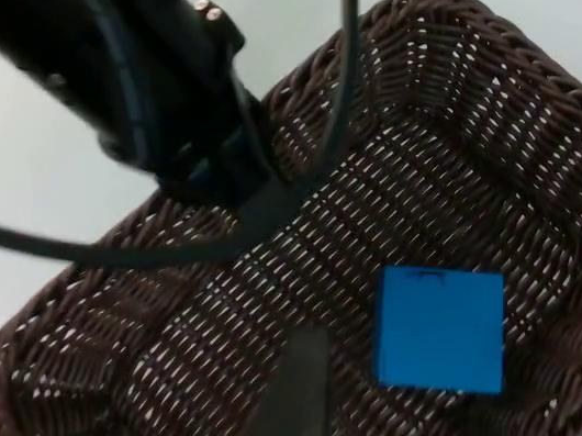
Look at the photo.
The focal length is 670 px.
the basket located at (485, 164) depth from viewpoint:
41.7 cm
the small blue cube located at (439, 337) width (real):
6.1 cm
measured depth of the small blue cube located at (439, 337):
33.2 cm
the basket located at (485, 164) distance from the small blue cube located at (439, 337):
13.2 cm
